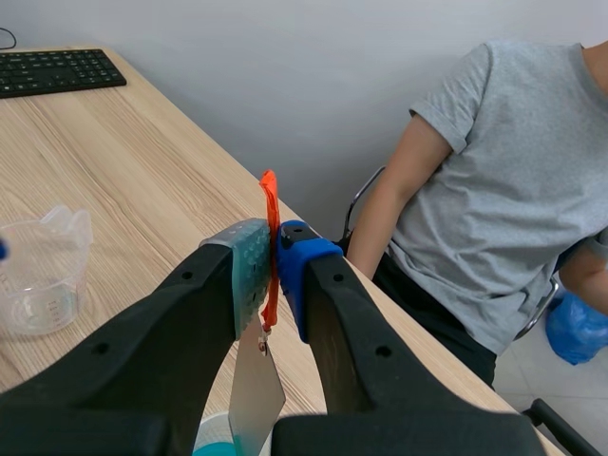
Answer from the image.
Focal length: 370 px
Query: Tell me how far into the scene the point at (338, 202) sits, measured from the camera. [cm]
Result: 115.8 centimeters
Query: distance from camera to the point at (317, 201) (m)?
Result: 1.152 meters
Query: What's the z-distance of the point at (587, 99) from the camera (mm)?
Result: 641 millimeters
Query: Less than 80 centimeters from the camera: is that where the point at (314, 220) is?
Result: No
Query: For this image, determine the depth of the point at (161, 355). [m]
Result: 0.071 meters
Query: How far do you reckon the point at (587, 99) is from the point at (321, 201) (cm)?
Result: 69.6 centimeters
